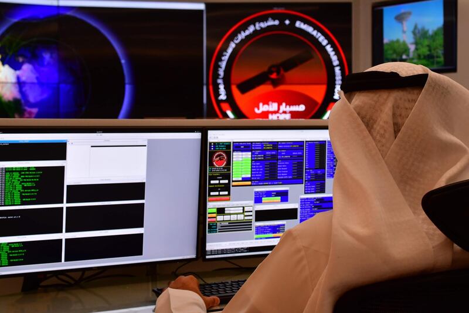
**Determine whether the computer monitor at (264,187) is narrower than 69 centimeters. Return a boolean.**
true

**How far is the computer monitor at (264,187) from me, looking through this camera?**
222.2 centimeters

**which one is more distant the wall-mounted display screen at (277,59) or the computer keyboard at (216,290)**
the wall-mounted display screen

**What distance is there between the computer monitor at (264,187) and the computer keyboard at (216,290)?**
32.5 centimeters

